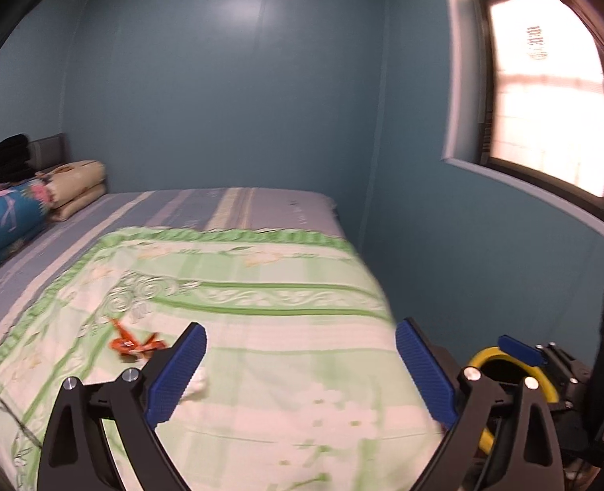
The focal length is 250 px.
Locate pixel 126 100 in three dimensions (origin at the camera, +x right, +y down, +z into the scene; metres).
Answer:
(-1.293, -1.100, 1.223)

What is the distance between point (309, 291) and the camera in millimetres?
545

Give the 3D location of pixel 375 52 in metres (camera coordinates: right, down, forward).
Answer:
(0.497, -1.315, 1.221)

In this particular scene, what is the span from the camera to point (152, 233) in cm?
84.4

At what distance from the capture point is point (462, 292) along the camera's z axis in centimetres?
68.5

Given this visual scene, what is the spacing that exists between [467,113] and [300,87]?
3.398 feet

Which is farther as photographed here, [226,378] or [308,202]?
[308,202]

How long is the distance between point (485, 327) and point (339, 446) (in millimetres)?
586

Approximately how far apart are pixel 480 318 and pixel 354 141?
4.331 ft

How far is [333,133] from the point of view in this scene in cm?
148.5

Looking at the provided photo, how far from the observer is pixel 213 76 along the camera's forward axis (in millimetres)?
1258

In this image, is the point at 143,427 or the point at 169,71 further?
the point at 169,71

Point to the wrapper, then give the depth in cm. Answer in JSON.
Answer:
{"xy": [135, 343], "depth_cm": 33.0}

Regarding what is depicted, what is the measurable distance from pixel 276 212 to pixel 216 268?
1.965 feet

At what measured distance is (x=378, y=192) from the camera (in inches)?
60.32

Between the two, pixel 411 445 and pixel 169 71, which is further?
pixel 169 71

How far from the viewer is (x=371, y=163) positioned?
1578 millimetres

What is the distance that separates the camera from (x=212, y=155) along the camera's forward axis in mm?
1502
